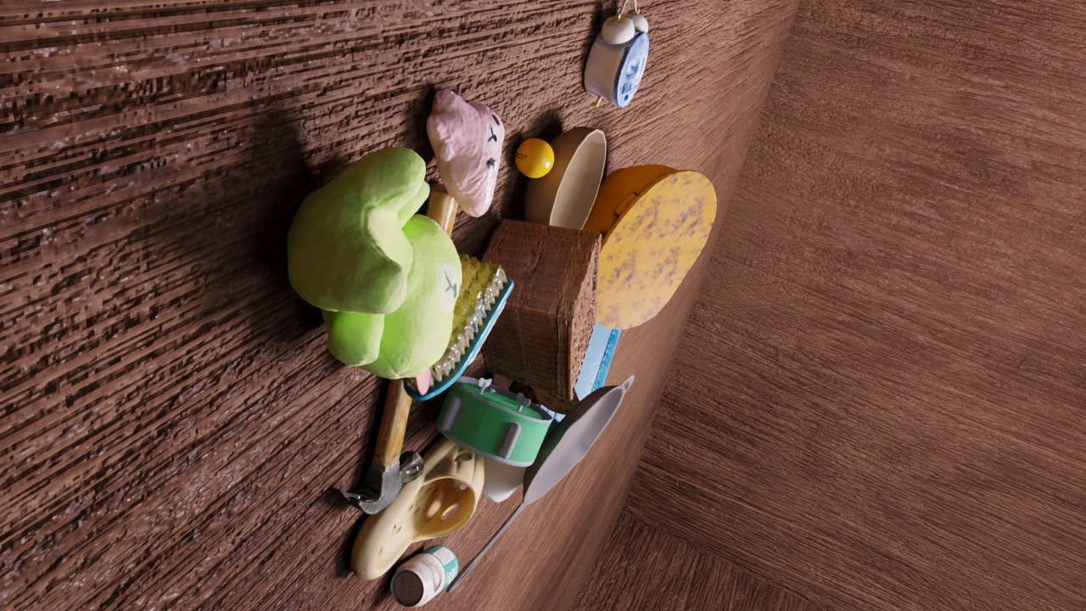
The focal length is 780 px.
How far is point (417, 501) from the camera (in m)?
0.85
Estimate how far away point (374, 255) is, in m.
0.49
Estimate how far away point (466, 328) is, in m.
0.66
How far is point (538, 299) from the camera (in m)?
0.81
